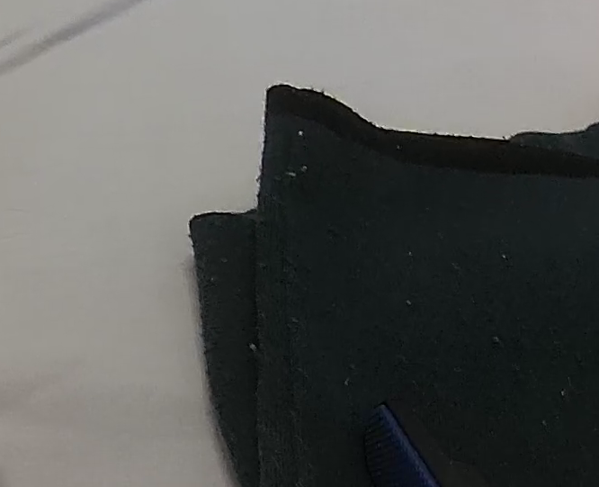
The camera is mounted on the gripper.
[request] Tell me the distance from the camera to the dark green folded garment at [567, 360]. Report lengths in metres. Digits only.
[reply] 0.17
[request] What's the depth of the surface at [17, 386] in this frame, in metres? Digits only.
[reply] 0.17
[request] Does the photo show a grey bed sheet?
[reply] yes
